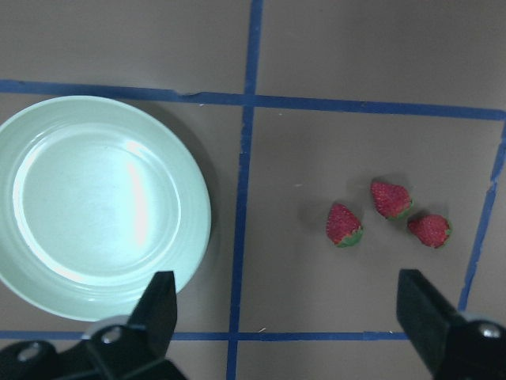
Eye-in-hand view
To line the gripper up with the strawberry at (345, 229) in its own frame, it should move 6.0 cm right and 3.1 cm down.
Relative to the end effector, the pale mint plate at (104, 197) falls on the left.
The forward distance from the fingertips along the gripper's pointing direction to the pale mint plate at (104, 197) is 16.3 cm.
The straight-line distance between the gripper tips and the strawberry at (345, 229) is 17.7 cm.
